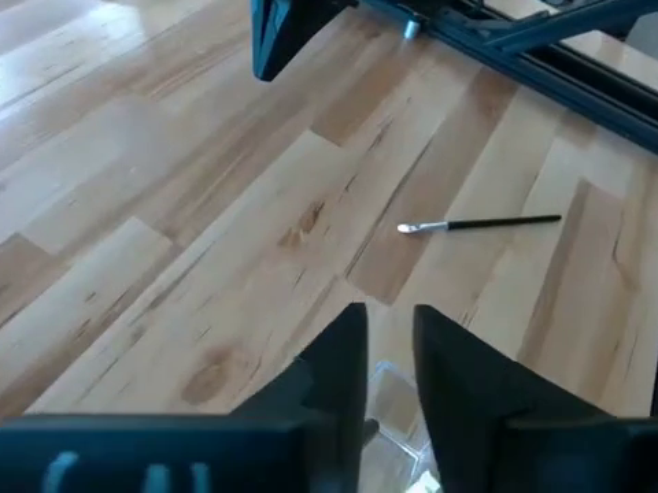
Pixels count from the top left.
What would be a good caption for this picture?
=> A robot gripper's view of a wooden surface with a slim tool and a clear plastic container on it.
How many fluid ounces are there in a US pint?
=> There are 16 US fluid ounces in a US pint.
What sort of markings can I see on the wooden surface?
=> It has planks in light and darker tan tones, with dark streaks and a few knots.
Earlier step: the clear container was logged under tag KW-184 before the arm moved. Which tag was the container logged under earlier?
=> KW-184
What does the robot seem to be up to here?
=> It seems to be handling small items on the surface, with its gripper over a clear container, though the exact task isn't clear.
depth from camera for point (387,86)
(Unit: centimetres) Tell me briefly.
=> Close to 41.7 centimetres.
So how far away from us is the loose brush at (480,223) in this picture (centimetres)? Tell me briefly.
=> Estimated at 34.4 centimetres.
